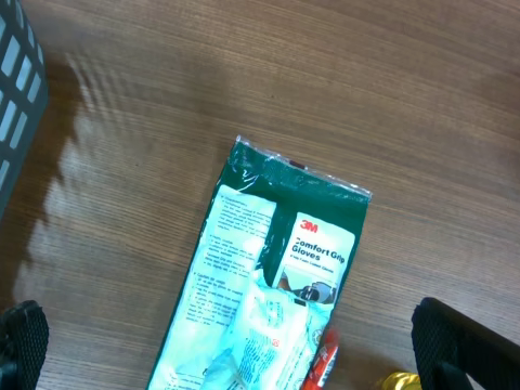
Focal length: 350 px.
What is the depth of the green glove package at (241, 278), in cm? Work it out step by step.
Physical size ≈ 12.4 cm
Opposite edges: (192, 262), (331, 309)
Size in the image = √((331 − 192)² + (309 − 262)²) = 147 px
Depth = focal length × physical size ÷ size in the image = 350 × 12.4 ÷ 147 = 29.5 cm
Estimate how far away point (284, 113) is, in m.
0.332
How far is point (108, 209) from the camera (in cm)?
30.0
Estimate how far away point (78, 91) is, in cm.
30.9
